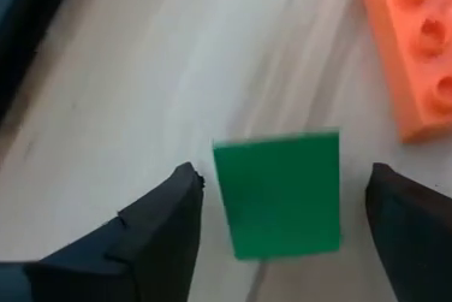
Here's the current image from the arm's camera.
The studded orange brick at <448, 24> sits 6.0 cm from the gripper's fingertips.
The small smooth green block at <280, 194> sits 1.6 cm from the gripper's fingertips.
